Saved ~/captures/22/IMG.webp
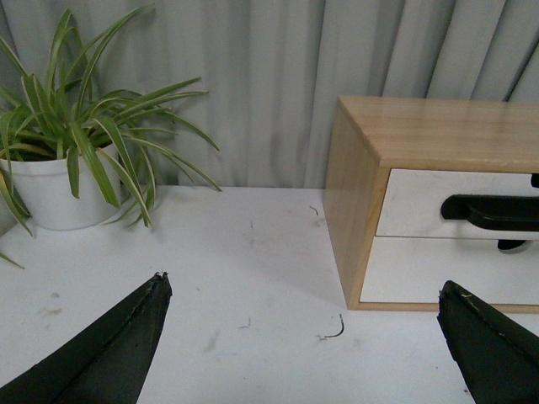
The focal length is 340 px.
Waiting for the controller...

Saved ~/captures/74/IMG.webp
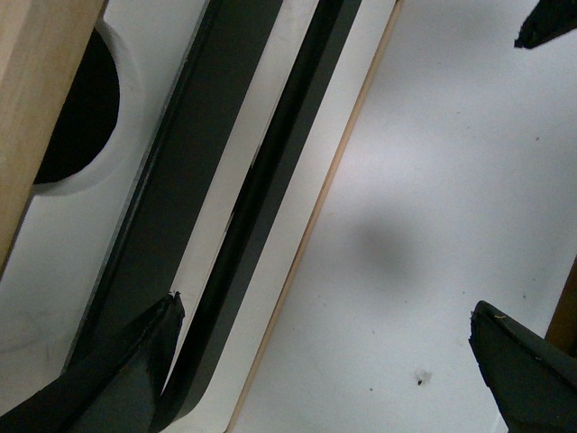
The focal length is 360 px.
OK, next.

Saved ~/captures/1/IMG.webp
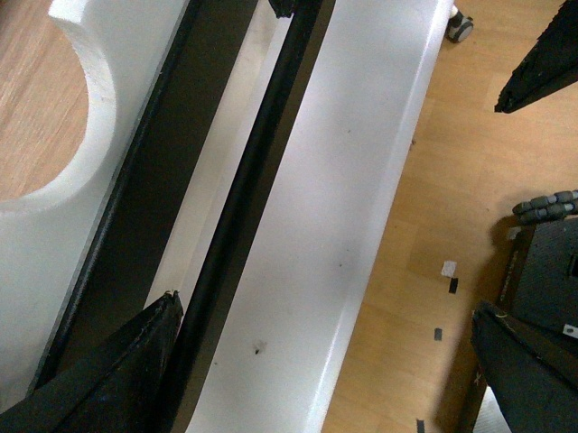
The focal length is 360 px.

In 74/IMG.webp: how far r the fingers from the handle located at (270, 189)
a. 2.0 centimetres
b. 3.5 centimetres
b.
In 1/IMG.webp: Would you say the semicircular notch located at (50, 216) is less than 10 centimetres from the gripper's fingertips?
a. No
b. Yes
b.
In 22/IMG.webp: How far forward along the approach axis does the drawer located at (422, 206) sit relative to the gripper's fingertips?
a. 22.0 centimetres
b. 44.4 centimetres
a.
